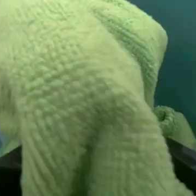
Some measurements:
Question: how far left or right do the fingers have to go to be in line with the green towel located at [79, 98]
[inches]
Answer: 0.4 inches to the left

